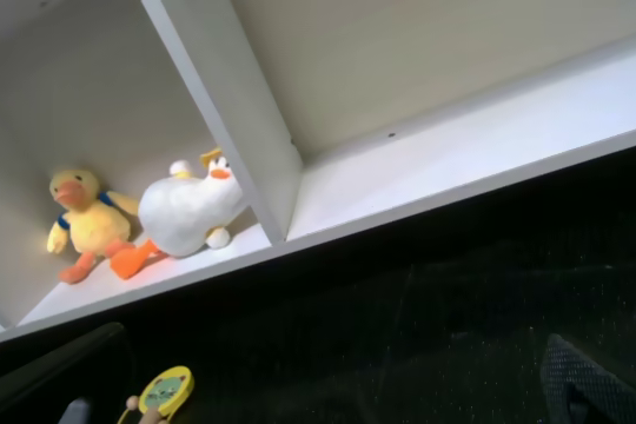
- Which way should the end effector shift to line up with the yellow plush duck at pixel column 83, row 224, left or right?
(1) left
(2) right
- 1
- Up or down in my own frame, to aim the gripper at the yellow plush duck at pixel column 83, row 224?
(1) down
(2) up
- 1
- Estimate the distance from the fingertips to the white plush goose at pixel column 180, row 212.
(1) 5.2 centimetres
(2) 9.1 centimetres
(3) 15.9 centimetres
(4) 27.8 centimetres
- 4
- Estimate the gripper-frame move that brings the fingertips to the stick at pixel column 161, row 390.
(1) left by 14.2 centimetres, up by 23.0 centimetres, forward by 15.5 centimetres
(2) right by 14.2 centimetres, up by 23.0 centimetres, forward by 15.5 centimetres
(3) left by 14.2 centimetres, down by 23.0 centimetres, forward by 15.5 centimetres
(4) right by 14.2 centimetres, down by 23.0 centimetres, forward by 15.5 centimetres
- 3
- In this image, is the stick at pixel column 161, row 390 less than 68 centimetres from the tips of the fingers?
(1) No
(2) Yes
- 2
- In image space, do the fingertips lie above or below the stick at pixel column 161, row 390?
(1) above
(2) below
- 1
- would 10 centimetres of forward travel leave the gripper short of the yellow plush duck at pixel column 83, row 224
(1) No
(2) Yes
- 2
